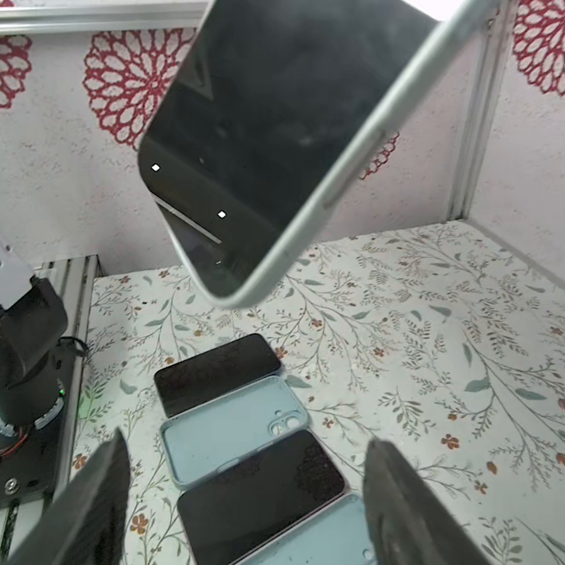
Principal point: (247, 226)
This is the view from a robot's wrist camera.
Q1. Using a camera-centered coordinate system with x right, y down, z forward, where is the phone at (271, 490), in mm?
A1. 21, 230, 388

